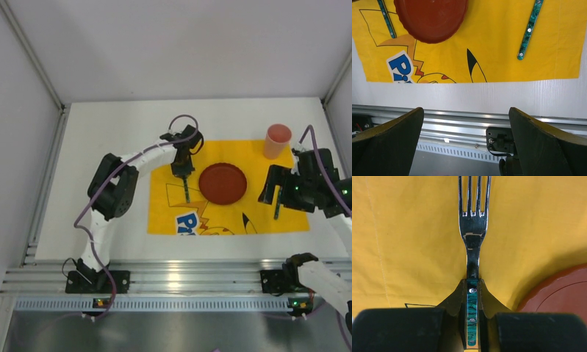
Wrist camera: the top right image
Question: How much space is there between your fingertips and the bare table strip at 480,95?
Answer: 8.0in

